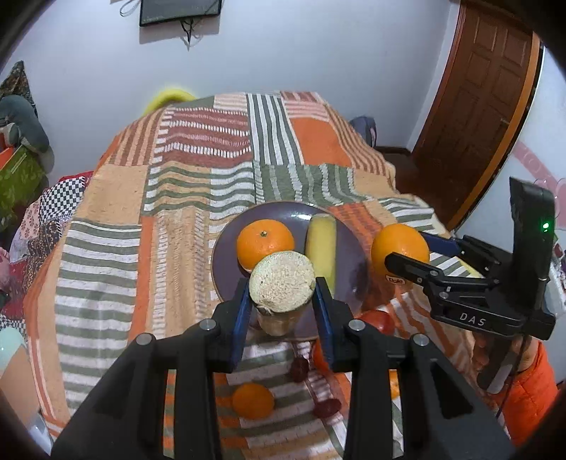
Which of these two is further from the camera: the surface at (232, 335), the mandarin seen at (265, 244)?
the mandarin seen at (265, 244)

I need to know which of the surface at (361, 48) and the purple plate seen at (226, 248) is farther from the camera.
The surface at (361, 48) is further.

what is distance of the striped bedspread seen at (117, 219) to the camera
Estimated at 0.256 metres.

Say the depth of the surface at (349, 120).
Roughly 1.465 metres.

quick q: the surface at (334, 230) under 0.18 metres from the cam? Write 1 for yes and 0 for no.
0

